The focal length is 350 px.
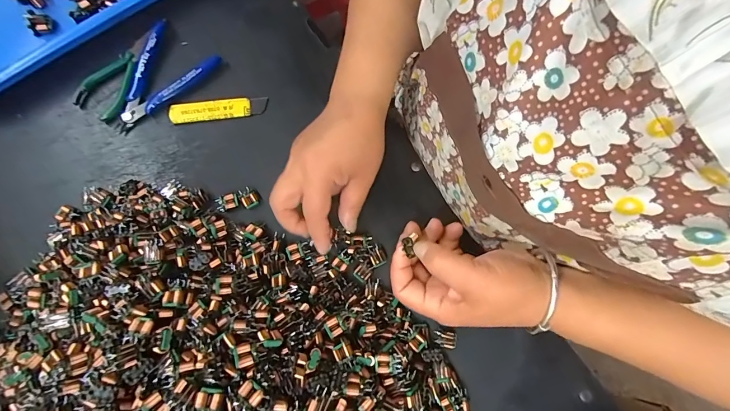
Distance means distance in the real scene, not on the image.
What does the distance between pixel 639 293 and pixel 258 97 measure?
363mm

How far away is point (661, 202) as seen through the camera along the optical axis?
0.168m

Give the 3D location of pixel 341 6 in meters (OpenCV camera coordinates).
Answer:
(-0.070, -0.582, 1.031)

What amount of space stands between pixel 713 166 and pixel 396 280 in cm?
19.5

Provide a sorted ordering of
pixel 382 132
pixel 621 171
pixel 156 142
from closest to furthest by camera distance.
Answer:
pixel 621 171 → pixel 382 132 → pixel 156 142

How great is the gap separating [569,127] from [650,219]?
0.188 ft

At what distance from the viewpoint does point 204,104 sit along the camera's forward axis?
360 mm

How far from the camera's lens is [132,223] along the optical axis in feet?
0.997

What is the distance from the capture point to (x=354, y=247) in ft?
1.064

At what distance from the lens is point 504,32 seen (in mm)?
191

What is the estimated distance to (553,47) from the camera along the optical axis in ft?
0.577

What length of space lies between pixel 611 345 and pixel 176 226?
349mm

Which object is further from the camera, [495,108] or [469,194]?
[469,194]

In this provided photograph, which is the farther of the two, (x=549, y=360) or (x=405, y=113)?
(x=405, y=113)

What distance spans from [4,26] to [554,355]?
0.696m

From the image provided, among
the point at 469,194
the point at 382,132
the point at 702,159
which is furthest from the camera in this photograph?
the point at 382,132

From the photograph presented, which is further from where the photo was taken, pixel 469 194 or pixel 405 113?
pixel 405 113

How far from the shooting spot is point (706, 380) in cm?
21.9

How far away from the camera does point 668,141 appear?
15.0 cm

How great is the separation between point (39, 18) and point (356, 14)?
0.333m

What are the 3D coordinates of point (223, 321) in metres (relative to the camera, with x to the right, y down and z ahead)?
(-0.103, 0.085, 0.257)

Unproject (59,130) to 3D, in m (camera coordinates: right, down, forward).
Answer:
(-0.308, -0.075, 0.355)

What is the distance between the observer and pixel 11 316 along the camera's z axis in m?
0.309
